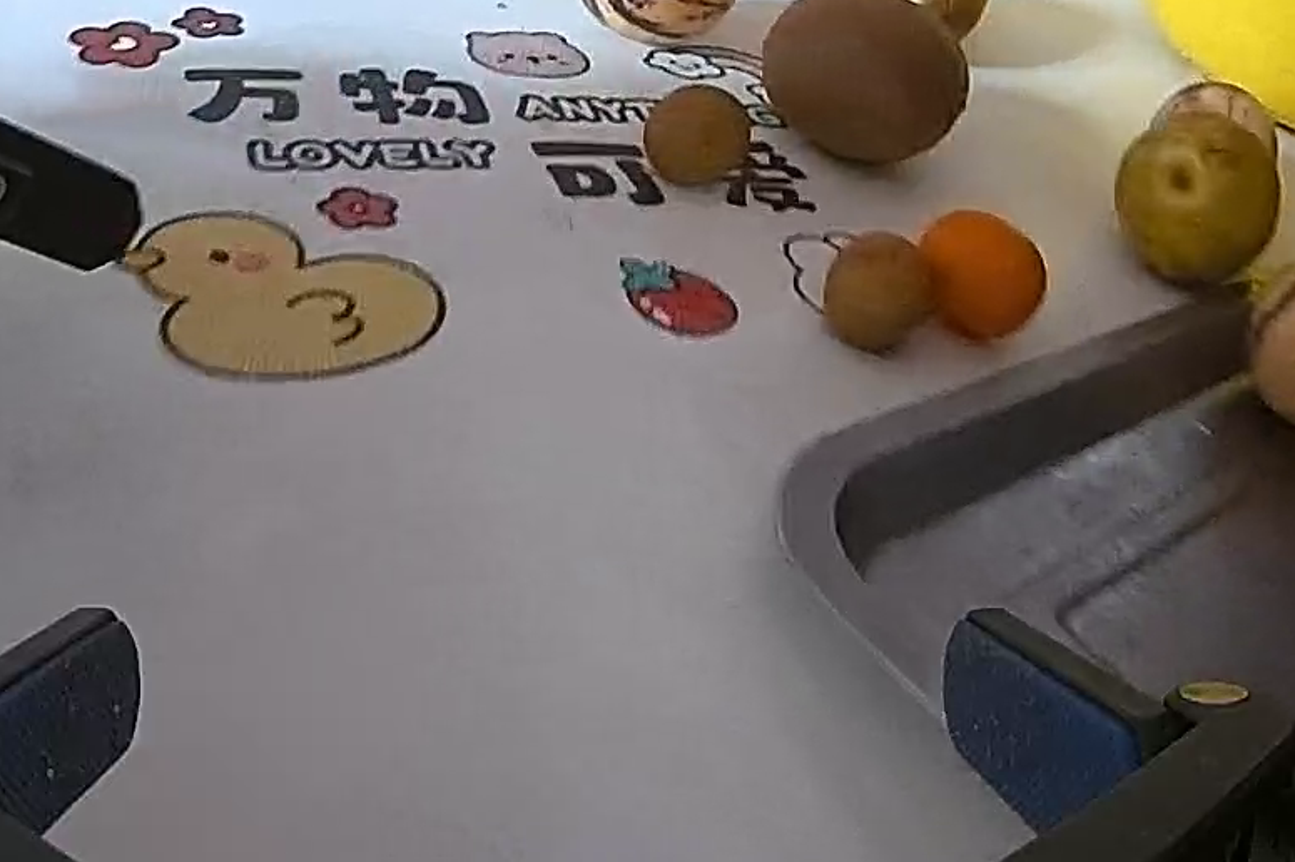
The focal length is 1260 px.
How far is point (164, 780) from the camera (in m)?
0.17
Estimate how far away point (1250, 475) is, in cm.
26.9
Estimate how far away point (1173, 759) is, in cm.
7.5
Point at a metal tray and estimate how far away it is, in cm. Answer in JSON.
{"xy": [1115, 491], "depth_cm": 25.8}
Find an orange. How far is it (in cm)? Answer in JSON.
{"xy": [986, 264], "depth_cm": 28.4}
